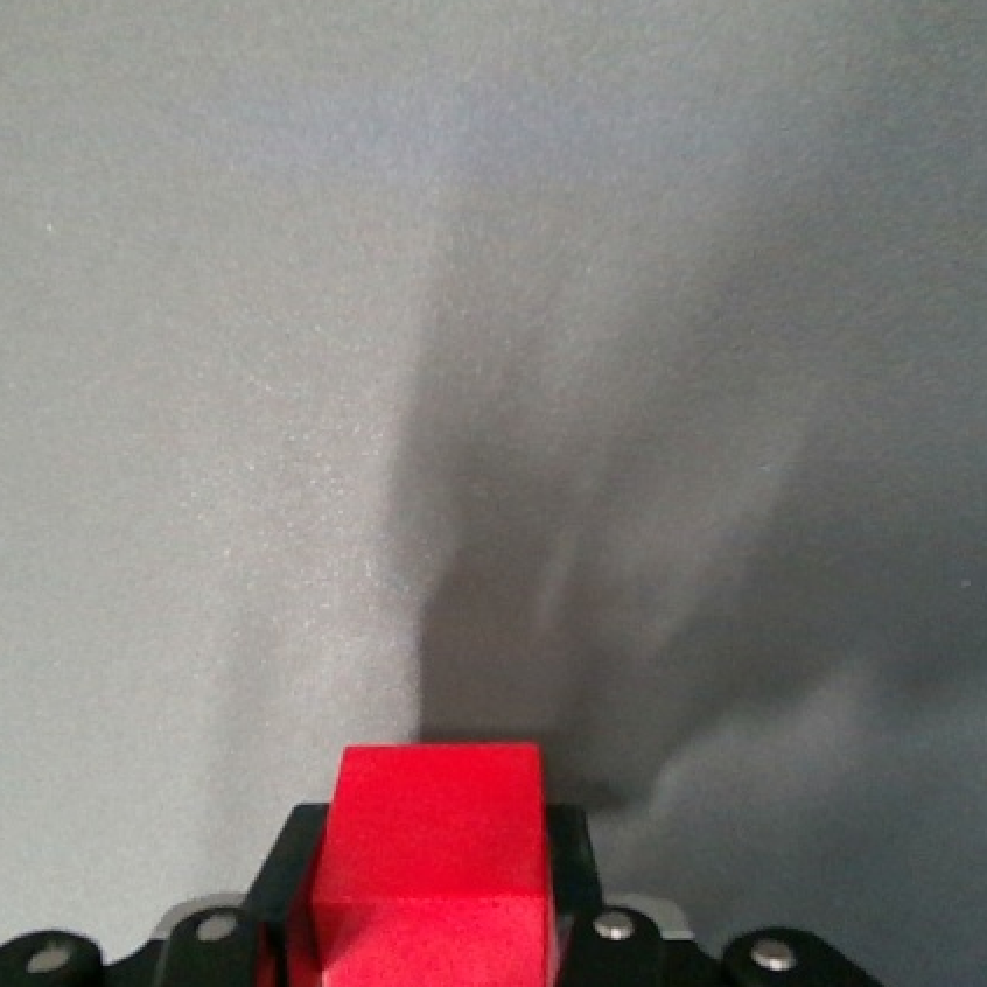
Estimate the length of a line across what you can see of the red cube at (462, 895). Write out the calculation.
Real span ≈ 3.5 cm
Opposite edges: (309, 899), (551, 894)
Span in pixels = sqrt((551 - 309)^2 + (899 - 894)^2) = 242 px
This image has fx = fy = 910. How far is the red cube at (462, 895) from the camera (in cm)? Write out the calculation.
Depth = focal length * real span / span in pixels = 910 * 3.5 / 242 = 13.2 cm
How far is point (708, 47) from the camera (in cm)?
12.8
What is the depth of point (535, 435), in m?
0.153
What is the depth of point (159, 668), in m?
0.185
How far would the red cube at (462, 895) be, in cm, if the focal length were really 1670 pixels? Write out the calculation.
Depth = focal length * real span / span in pixels = 1670 * 3.5 / 242 = 24.2 cm
